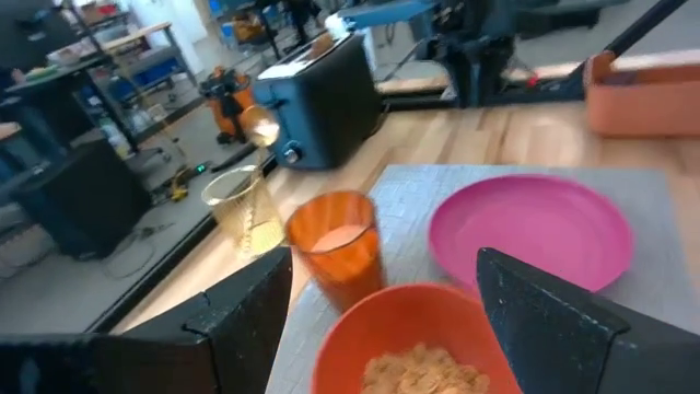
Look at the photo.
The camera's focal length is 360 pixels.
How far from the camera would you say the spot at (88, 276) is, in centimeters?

206.8 centimeters

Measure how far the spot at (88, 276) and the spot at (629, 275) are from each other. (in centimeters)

254.8 centimeters

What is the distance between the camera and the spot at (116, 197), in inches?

91.1 inches

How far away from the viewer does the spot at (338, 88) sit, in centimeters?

60.2 centimeters

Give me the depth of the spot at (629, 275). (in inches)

13.0 inches

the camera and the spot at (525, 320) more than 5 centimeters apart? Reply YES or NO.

YES

